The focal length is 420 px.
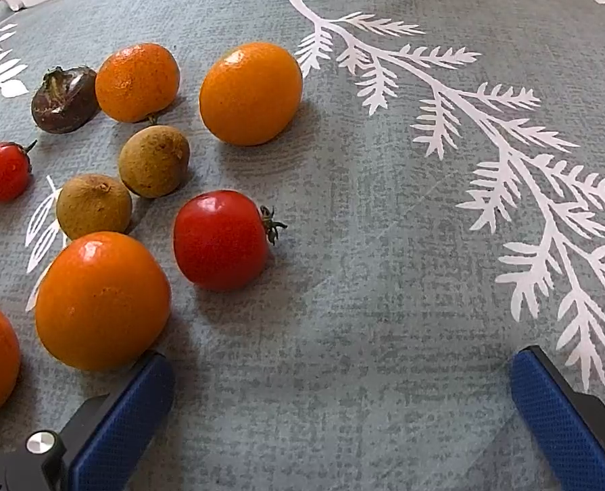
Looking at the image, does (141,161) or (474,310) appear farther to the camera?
(141,161)

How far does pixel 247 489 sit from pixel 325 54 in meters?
0.188

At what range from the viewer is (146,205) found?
15.0cm

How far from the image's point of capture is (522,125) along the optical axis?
6.27 inches

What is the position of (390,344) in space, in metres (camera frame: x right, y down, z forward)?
(0.024, 0.028, 0.112)

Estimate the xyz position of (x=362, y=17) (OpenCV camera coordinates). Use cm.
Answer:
(3.2, -13.2, 21.3)

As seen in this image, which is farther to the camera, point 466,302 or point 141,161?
point 141,161

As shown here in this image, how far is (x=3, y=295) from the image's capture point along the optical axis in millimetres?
134

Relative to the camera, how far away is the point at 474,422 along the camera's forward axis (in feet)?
0.319

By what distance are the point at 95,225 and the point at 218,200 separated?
4.9 centimetres

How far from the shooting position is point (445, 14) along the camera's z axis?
0.711 ft

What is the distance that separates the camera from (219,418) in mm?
105

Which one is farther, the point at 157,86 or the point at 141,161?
the point at 157,86

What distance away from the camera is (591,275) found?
0.116 metres

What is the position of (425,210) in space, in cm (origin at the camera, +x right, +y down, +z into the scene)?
(4.2, -1.2, 13.7)

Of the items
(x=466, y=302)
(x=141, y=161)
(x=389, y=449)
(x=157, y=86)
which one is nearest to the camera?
(x=389, y=449)

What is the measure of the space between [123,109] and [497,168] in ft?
0.520

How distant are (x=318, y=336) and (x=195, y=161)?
0.290 feet

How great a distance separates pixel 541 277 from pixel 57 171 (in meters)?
0.205

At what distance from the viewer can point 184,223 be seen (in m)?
0.116

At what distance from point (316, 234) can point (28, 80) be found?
242mm

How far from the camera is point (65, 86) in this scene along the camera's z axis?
0.174 metres

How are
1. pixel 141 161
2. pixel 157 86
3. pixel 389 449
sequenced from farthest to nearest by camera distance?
pixel 157 86
pixel 141 161
pixel 389 449
